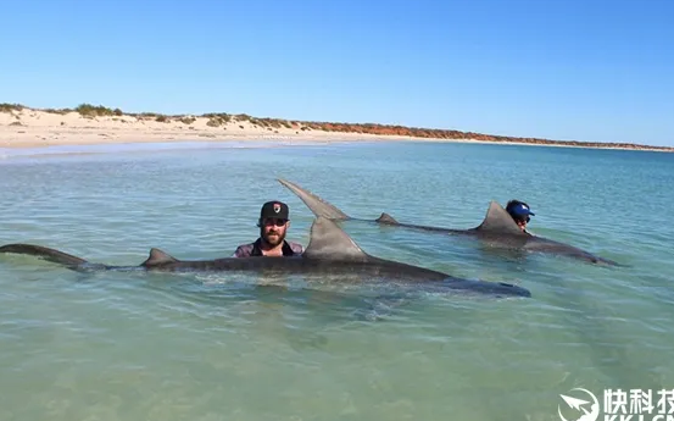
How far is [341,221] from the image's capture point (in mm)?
12956

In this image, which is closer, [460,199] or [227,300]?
[227,300]

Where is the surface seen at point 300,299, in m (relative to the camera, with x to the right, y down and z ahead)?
(-0.43, 1.05, 6.82)

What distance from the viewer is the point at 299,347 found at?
18.2 feet

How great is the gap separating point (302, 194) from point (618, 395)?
20.9ft

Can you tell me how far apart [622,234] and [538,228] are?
1.88 m

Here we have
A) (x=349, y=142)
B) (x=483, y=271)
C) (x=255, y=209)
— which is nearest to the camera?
(x=483, y=271)

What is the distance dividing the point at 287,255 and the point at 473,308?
2.52m

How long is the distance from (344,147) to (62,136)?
1152 inches

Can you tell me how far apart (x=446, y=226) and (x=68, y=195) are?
992 cm

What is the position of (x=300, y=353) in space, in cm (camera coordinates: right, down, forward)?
(-34, 133, 538)

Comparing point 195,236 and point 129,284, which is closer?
point 129,284

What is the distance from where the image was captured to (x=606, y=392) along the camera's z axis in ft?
16.0

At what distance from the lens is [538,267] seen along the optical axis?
9.34 metres

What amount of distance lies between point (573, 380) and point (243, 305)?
3.55 metres

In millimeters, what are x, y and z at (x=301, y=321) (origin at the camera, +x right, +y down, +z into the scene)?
(-383, 1201, 6236)

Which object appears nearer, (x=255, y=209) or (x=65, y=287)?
(x=65, y=287)

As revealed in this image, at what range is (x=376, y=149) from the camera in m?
59.3

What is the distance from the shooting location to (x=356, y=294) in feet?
22.5

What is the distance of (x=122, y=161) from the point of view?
25.9 metres

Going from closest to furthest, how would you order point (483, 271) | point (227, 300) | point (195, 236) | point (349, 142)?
1. point (227, 300)
2. point (483, 271)
3. point (195, 236)
4. point (349, 142)

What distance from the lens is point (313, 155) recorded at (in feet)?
135

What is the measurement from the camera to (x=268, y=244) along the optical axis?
25.1 ft
